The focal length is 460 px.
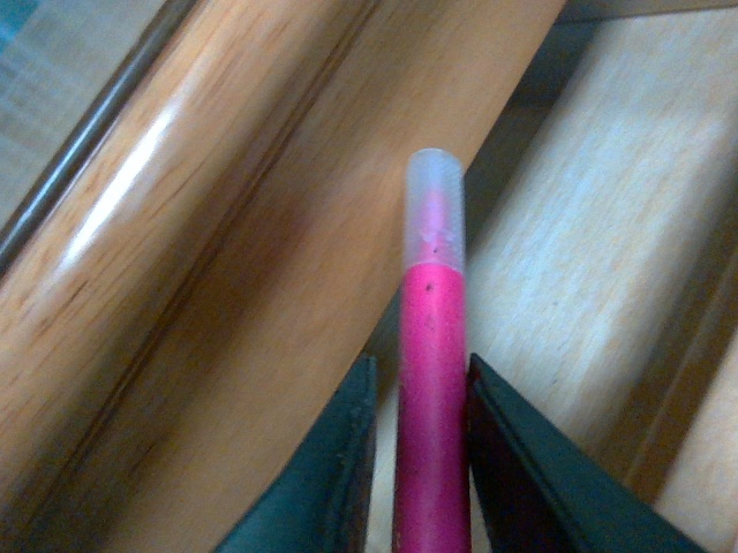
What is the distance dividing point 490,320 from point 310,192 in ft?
0.527

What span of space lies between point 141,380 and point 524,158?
9.67 inches

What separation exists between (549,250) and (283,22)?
0.634 feet

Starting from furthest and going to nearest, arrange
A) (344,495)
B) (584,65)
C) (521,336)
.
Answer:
1. (584,65)
2. (521,336)
3. (344,495)

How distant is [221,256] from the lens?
0.086 meters

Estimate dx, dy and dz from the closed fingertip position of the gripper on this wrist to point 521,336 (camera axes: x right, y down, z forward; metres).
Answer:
(0.063, 0.008, 0.120)

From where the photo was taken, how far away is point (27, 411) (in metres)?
0.067

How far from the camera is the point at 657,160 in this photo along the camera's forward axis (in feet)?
0.728

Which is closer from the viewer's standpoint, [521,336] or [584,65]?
[521,336]

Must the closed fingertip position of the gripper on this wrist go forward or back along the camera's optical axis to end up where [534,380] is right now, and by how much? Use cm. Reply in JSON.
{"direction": "forward", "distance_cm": 10.7}

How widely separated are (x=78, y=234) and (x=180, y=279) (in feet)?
0.056

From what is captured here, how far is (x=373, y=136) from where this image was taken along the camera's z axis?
10.6 cm

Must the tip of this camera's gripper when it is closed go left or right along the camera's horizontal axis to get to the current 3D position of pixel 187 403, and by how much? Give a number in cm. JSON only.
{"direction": "left", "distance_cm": 4.6}

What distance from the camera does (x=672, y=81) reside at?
0.236 metres

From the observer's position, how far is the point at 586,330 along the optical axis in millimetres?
206

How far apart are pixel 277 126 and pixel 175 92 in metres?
0.018

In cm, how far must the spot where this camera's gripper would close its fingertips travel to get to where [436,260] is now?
2.4

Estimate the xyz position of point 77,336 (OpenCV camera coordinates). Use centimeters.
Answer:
(-4.4, 0.8, 6.9)

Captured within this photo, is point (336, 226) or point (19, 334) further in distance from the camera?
point (336, 226)

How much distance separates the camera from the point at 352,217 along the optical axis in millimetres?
109

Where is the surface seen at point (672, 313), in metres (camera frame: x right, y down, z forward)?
(0.125, 0.013, 0.187)

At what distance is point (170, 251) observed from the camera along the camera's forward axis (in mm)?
75

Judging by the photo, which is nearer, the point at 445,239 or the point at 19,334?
the point at 19,334

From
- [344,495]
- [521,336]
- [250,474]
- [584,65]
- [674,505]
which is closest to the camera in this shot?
[344,495]

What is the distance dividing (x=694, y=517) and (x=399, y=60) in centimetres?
10.9

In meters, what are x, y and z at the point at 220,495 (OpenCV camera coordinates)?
(-0.035, 0.050, 0.107)

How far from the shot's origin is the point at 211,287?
0.284 ft
